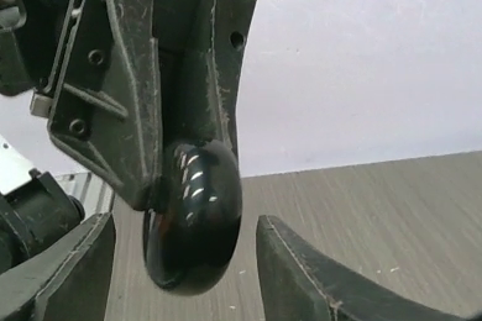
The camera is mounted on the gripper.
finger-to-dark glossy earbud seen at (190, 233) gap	1.8 centimeters
